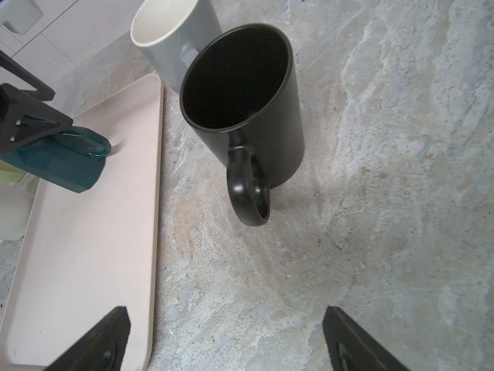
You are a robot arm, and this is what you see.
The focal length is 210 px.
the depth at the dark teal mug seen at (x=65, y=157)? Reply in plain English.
It's about 288 mm away.

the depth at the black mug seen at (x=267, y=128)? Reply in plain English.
It's about 133 mm away.

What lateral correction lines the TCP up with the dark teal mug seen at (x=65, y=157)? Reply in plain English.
Approximately 224 mm to the left.

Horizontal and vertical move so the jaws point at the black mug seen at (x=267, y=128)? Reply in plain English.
About 25 mm to the right and 65 mm up.

